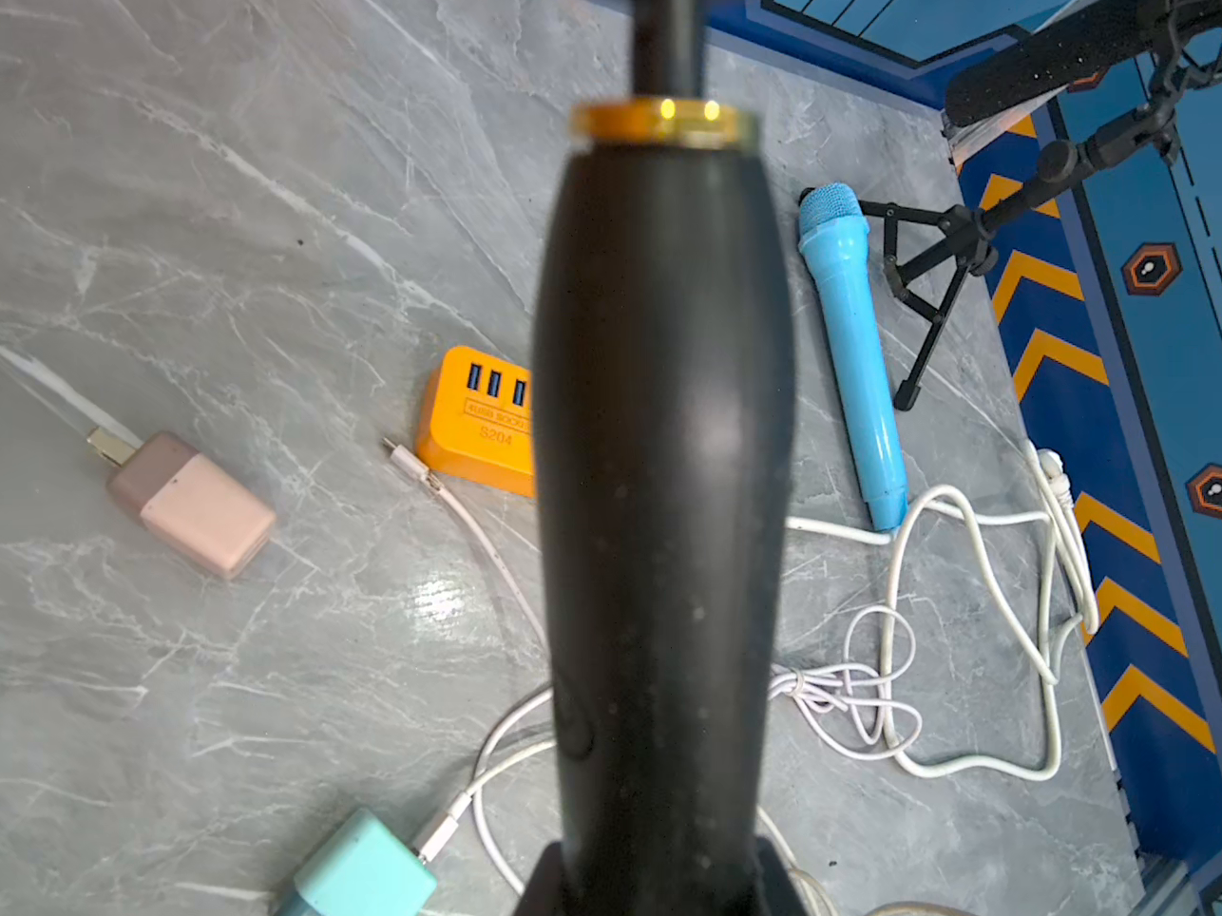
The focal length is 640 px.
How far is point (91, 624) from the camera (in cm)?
23.1
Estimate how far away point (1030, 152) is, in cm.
65.9
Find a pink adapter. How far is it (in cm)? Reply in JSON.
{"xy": [188, 504], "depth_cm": 21.9}
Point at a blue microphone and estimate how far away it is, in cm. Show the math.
Pixel: (850, 347)
Endpoints: (826, 186), (879, 531)
Size in pixels = sqrt((879 - 826)^2 + (531 - 186)^2) = 349 px
Actual size: about 23.3 cm
Depth = focal length * actual size / size in pixels = 640 * 23.3 / 349 = 42.7 cm
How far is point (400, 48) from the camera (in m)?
0.341
